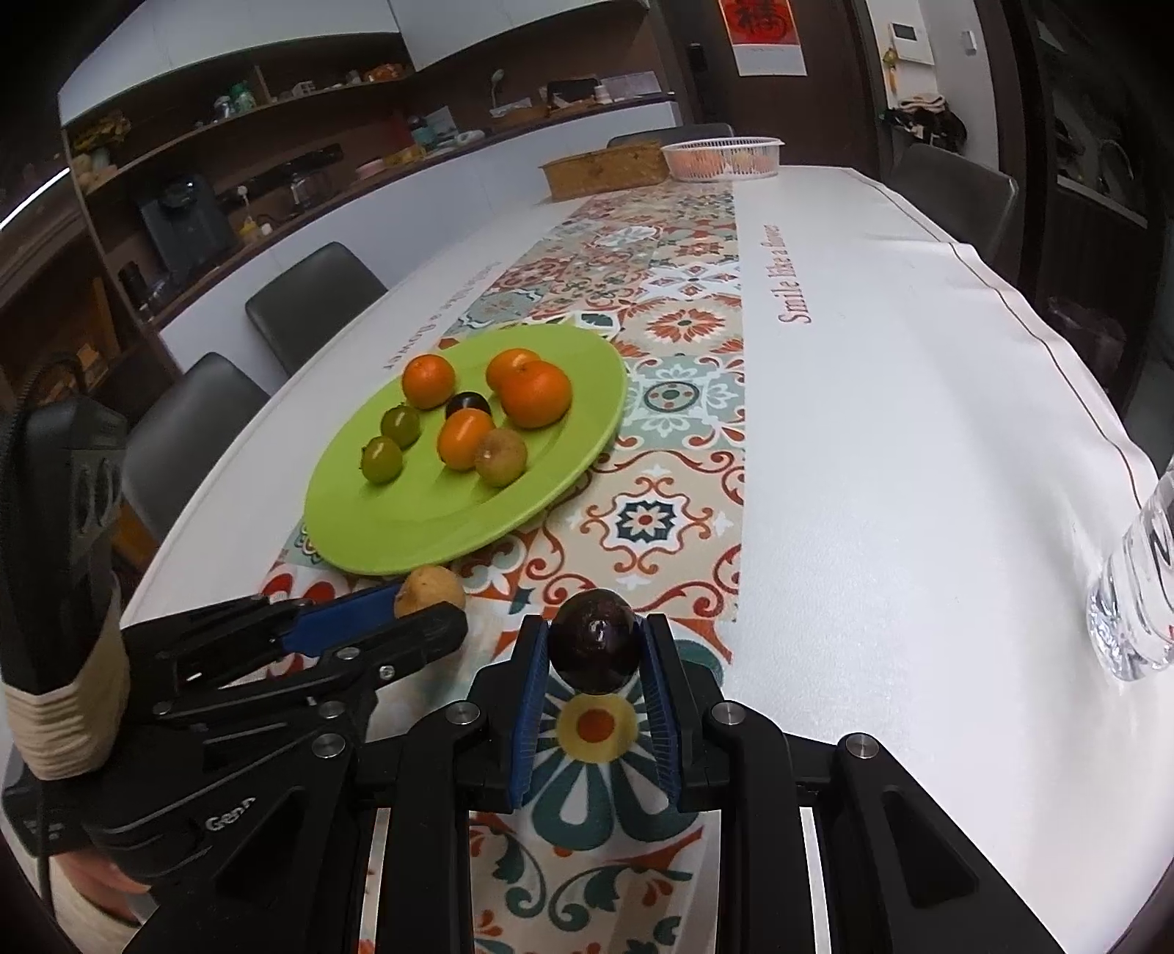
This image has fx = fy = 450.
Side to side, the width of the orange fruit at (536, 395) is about 3.8cm.
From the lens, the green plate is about 23.0cm away.
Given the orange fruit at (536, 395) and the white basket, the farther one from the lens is the white basket.
